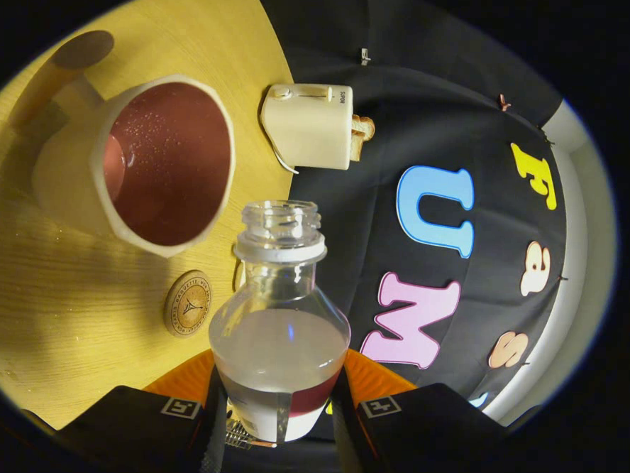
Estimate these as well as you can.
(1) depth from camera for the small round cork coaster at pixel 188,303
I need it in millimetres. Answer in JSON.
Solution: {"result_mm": 211}
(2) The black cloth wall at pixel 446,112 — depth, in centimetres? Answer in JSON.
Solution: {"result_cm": 71.3}
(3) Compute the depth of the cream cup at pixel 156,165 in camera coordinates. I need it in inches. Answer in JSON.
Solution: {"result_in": 4.1}
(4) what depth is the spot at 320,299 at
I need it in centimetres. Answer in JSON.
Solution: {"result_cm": 9.5}
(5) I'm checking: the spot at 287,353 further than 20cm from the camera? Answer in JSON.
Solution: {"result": false}
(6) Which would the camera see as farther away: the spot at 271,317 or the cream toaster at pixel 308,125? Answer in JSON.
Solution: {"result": "cream toaster at pixel 308,125"}
